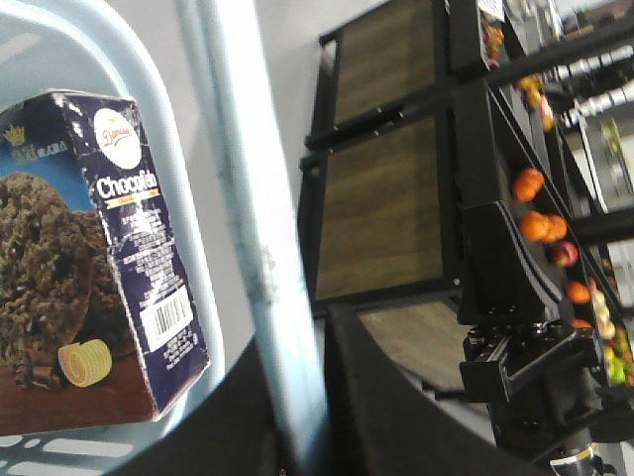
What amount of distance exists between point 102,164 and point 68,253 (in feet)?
0.109

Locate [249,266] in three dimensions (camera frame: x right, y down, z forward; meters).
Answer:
(-0.009, 0.008, 0.077)

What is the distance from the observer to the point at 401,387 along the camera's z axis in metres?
0.079

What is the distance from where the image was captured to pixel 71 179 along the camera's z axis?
0.165 meters

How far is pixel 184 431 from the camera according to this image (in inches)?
2.73

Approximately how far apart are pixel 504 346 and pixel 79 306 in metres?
0.216

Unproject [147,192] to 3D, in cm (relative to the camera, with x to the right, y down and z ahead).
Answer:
(-6.1, -0.9, 18.8)

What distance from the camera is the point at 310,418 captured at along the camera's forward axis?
0.263 feet

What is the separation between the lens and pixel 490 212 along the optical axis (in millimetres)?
307

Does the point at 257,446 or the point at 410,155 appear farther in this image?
the point at 410,155

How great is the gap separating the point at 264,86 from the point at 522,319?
0.266 meters

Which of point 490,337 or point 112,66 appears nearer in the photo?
point 112,66

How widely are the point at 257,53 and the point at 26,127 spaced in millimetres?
128

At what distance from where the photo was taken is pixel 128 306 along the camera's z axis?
169 millimetres

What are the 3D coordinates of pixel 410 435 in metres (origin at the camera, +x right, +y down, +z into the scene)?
(0.014, 0.030, 0.066)

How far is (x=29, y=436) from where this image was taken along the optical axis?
23.5cm

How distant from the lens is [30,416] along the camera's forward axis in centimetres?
19.4

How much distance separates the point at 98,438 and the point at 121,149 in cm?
15.7

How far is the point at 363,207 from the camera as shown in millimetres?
1447

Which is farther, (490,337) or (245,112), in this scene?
(490,337)

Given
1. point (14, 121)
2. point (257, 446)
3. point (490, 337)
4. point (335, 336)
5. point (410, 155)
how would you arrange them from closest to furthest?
point (257, 446), point (335, 336), point (14, 121), point (490, 337), point (410, 155)

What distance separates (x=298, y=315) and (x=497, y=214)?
257 millimetres

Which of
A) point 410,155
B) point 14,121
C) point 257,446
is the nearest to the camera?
point 257,446
